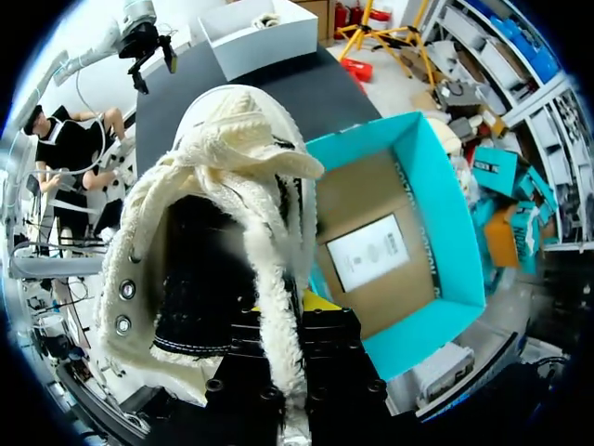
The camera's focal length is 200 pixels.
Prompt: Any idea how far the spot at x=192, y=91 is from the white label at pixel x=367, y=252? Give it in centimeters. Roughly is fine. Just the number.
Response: 67

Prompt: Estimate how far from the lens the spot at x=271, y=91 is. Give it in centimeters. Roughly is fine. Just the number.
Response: 44

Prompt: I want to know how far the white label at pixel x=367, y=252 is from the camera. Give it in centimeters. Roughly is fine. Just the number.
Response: 39

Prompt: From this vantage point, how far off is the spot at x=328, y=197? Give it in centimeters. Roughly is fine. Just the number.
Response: 40

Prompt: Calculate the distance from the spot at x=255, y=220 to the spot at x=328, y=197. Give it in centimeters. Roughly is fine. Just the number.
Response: 34

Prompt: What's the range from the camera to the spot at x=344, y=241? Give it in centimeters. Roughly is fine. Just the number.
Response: 39

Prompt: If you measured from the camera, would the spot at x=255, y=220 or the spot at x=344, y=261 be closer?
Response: spot at x=255, y=220

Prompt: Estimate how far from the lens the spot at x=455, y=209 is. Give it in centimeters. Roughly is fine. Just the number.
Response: 26

